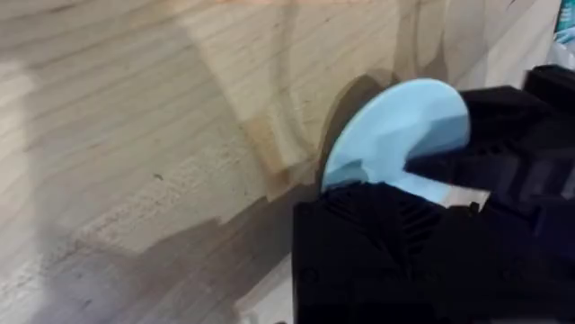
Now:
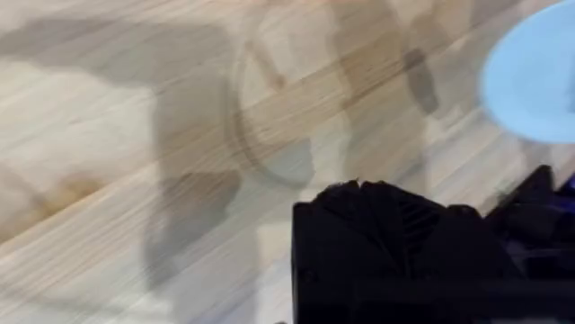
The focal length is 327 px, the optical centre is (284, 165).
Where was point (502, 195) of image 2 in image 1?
hidden
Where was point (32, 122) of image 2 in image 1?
out of view
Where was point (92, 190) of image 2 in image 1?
out of view
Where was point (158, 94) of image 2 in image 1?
[53, 266]
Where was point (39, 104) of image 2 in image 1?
out of view
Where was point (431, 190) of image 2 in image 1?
hidden
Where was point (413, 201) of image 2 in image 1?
on the gripper
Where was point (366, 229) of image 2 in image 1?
on the gripper
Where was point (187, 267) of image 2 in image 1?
out of view
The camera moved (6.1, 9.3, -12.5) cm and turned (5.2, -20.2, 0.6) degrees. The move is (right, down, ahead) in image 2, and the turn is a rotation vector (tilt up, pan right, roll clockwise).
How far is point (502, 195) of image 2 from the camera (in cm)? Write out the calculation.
Same point in image 1: hidden, so can't triangulate
Estimated depth: about 46.5 cm
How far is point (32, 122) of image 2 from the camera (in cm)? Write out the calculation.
Same point in image 1: out of view, so can't triangulate
Estimated depth: about 20.9 cm
